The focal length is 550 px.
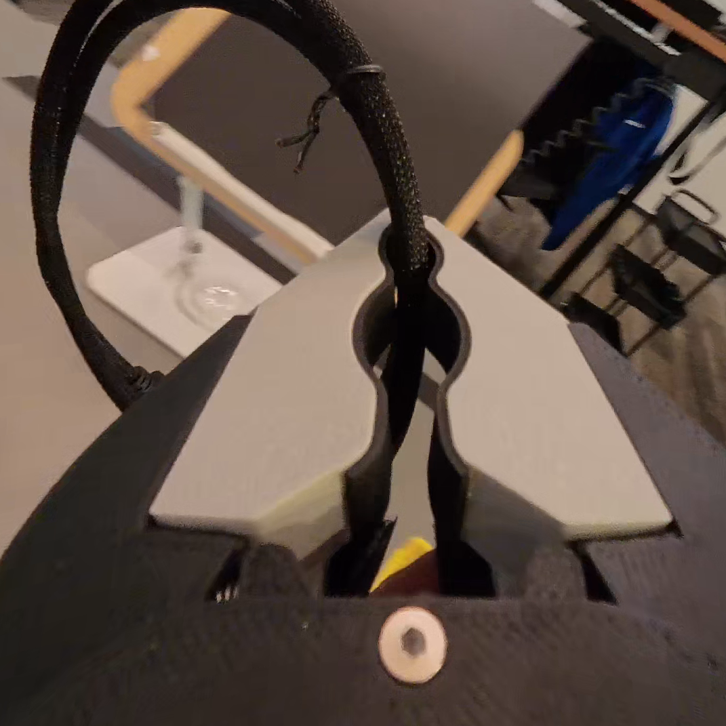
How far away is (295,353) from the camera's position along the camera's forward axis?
3.54 inches

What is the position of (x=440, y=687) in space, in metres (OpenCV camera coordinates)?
(0.007, 0.027, 0.052)

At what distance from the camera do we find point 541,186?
1.826 metres

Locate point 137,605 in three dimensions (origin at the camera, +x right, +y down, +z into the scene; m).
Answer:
(-0.022, 0.023, 0.063)

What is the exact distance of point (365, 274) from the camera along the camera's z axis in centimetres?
10.5

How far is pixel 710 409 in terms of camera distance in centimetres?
252.3

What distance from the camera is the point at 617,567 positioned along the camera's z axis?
0.205 ft

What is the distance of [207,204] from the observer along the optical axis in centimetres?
72.1

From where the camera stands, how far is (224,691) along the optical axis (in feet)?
0.176

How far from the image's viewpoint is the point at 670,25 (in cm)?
123.3

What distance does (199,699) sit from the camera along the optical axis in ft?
0.175

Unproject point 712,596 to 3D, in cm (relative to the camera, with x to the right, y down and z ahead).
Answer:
(3.7, 2.4, 5.9)
